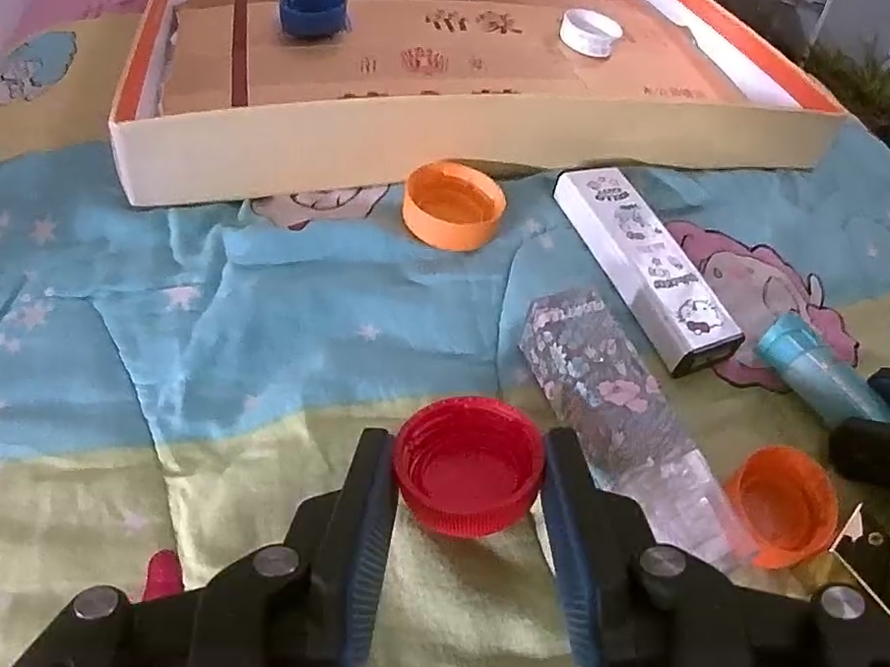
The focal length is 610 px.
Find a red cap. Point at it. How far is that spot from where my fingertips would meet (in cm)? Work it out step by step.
Where the fingertips would meet: at (469, 447), depth ~ 13.1 cm
Red cap: at (470, 456), depth ~ 12.1 cm
Ahead = object depth - fingertip depth = 12.1 - 13.1 = -1.0 cm
Right of the fingertips ~ 0.0 cm
Down from the fingertips ~ 0.0 cm
Distance = sqrt(ahead**2 + right**2 + down**2) = sqrt((-1.0)**2 + 0.0**2 + 0.0**2) = 1.0 cm
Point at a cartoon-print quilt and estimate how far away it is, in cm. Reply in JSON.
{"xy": [87, 382], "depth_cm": 12.7}
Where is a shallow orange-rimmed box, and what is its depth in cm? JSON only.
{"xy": [245, 146], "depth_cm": 16.4}
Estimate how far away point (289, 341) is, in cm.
14.6
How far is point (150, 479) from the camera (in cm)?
11.6
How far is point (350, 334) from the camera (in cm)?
15.1
